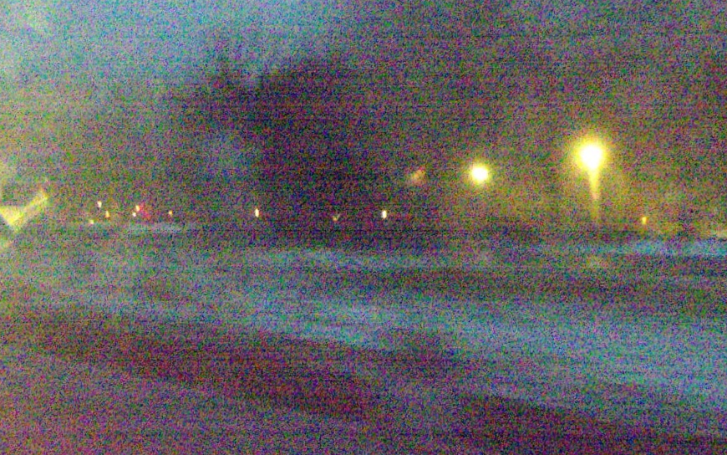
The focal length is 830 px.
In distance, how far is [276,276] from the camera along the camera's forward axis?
51.7ft

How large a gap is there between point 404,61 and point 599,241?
17775mm

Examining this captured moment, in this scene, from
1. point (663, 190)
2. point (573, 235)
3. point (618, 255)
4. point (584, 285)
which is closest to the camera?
point (584, 285)

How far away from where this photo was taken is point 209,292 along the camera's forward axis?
42.6 ft

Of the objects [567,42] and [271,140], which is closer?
[567,42]

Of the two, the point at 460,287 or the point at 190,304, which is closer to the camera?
the point at 190,304

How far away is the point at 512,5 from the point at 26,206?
1256 inches

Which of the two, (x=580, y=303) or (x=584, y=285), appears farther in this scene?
(x=584, y=285)

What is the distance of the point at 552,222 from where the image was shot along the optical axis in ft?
107

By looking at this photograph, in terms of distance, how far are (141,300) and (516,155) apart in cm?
929

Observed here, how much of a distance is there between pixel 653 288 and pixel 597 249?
13963 mm

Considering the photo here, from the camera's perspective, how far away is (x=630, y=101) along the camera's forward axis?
15.3m

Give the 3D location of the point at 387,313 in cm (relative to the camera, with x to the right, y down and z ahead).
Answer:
(28, 104, 1068)

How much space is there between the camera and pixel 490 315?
35.6ft

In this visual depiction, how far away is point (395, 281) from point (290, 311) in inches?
192

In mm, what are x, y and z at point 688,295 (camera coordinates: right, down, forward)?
(5121, 1031, 13924)

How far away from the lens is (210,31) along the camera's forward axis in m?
47.1

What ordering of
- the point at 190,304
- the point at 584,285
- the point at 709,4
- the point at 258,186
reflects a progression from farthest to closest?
the point at 258,186, the point at 709,4, the point at 584,285, the point at 190,304

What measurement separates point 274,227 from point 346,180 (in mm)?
6632

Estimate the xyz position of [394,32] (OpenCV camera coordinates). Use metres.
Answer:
(0.51, -3.26, 14.30)

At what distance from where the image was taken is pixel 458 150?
50.1ft

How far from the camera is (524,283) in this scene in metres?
15.5

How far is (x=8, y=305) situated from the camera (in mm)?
9742
